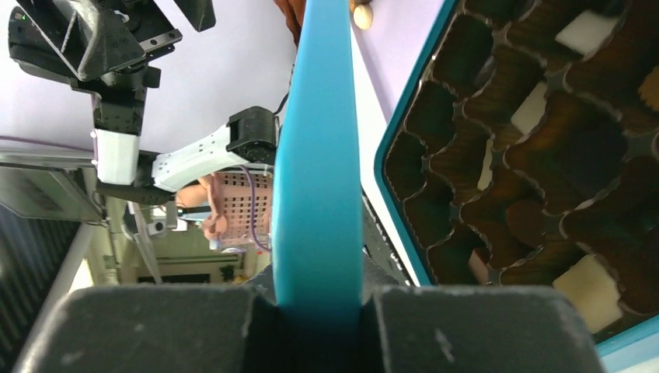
Which is at a greater distance from the camera, point (435, 349) or point (422, 152)?
(1) point (435, 349)
(2) point (422, 152)
Answer: (2) point (422, 152)
How far does the camera sit from point (51, 266)?
(1) 7664 mm
(2) 3938 mm
Answer: (2) 3938 mm
What's the camera depth reading for point (266, 285)?
(1) 130 mm
(2) 73 mm
Answer: (2) 73 mm
Where along the depth axis is point (514, 257), counting from the camera?
(1) 381 mm
(2) 796 mm
(3) 1663 mm
(4) 183 mm
Answer: (4) 183 mm
